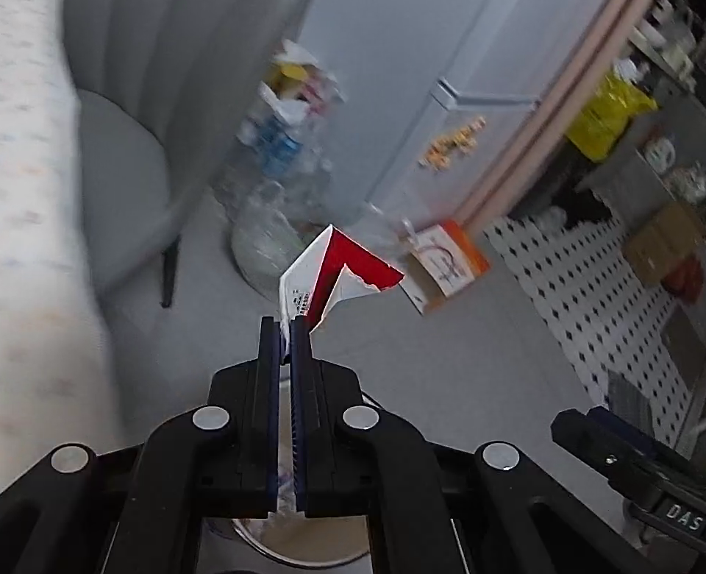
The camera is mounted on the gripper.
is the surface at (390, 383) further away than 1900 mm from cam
no

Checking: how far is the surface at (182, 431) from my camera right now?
75 mm

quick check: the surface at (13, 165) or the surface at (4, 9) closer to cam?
the surface at (13, 165)

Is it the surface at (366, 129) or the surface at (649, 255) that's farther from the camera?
the surface at (649, 255)

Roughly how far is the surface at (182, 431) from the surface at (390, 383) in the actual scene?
1082 mm

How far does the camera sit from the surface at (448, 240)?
1358 mm

